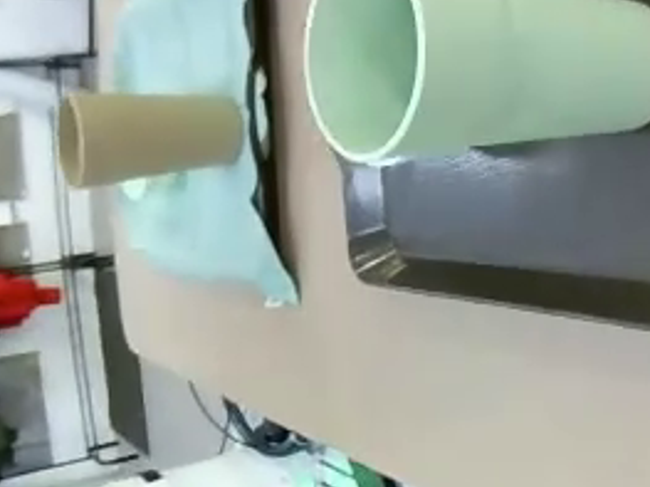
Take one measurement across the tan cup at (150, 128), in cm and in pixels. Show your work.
Actual span: about 6.7 cm
Edges: (150, 97), (150, 174)
Span in pixels = 174 - 97 = 77 px
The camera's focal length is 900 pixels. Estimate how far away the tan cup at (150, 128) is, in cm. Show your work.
Depth = focal length * actual span / span in pixels = 900 * 6.7 / 77 = 78.3 cm
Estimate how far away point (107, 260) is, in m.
3.928
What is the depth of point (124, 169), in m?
0.731
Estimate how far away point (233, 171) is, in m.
0.802
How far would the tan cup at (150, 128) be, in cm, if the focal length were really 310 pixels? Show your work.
Depth = focal length * actual span / span in pixels = 310 * 6.7 / 77 = 27.0 cm
